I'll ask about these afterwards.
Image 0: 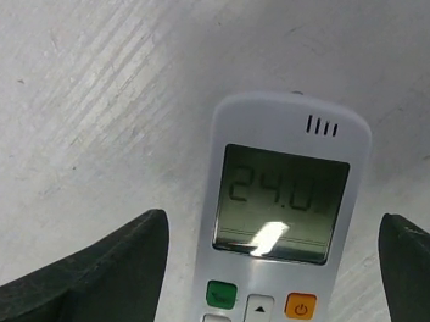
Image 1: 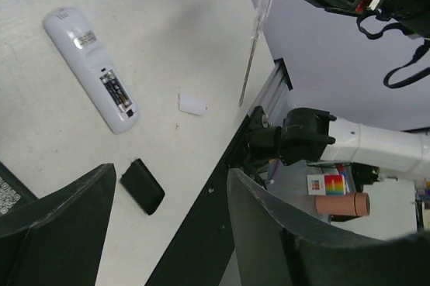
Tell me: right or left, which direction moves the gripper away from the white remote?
right

